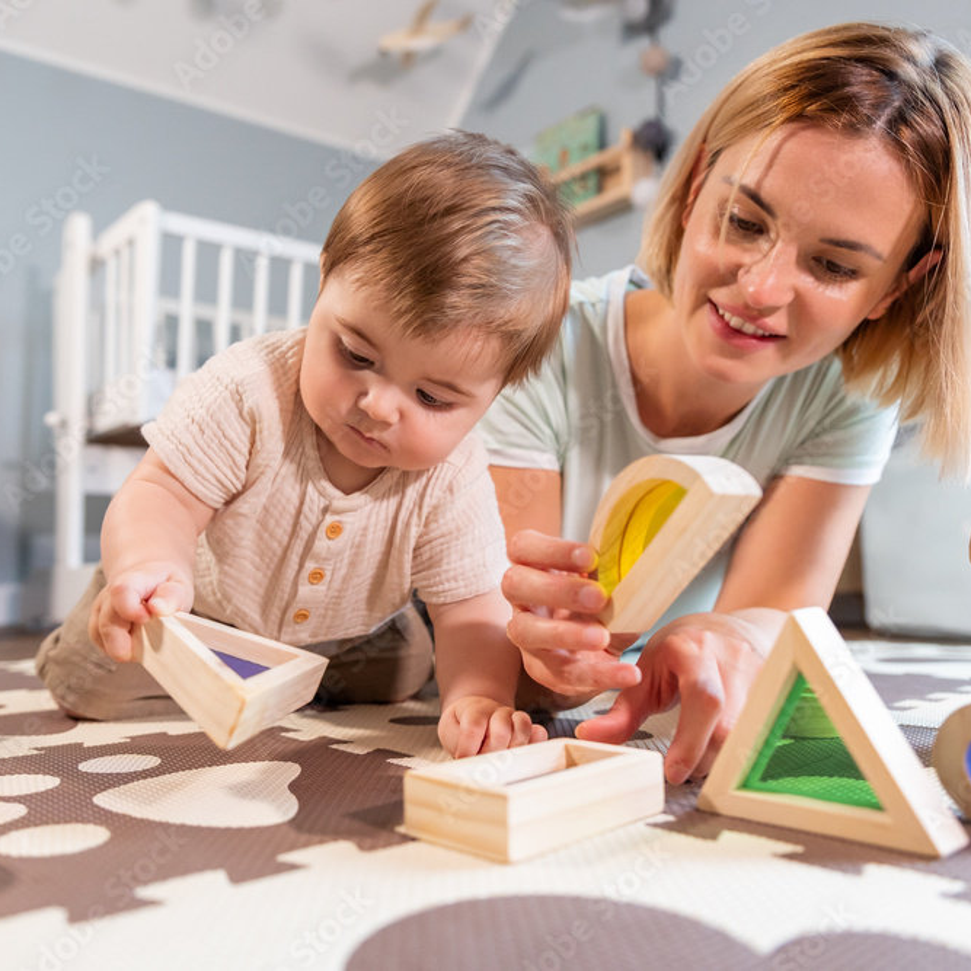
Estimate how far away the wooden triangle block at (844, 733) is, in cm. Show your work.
Edge pixels: (700, 791), (967, 844)
True span ≈ 14.4 cm
Span in pixels = sqrt((967 - 700)^2 + (844 - 791)^2) = 272 px
Focal length ≈ 930 px
Distance from the camera = focal length * true span / span in pixels = 930 * 14.4 / 272 = 49.2 cm
